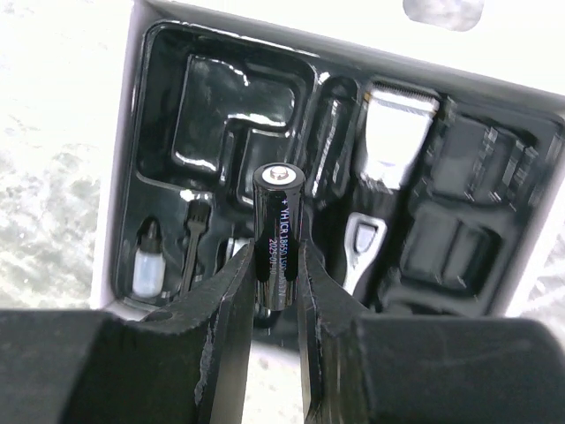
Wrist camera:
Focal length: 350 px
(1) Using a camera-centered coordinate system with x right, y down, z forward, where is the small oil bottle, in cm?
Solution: [-9.6, 3.5, 24.1]
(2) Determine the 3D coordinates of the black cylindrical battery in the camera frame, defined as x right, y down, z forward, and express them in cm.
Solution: [-0.4, -1.0, 12.1]
